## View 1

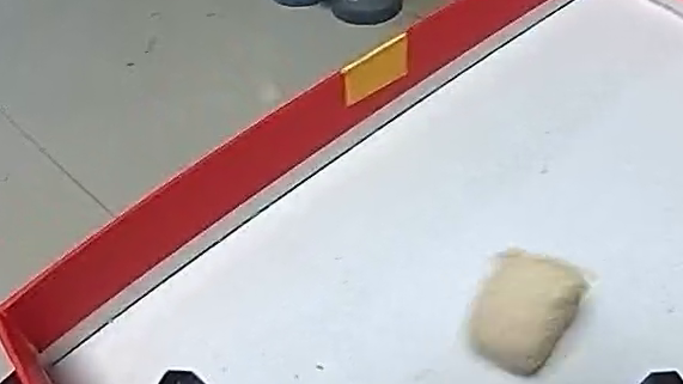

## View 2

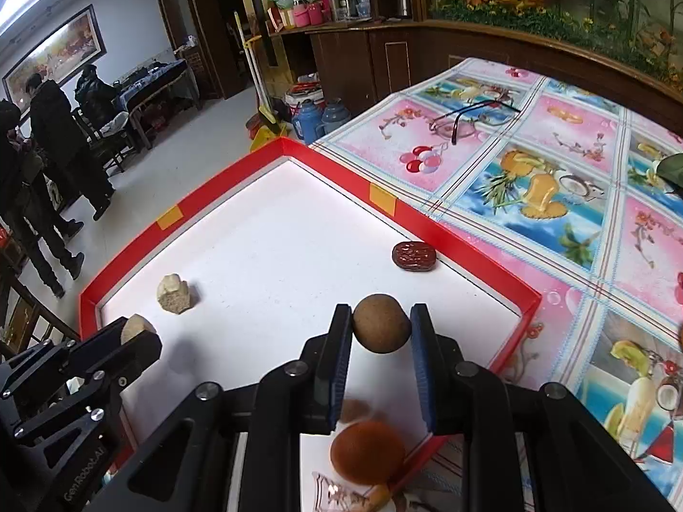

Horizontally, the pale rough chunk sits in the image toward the left.
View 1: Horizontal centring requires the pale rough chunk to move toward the left.
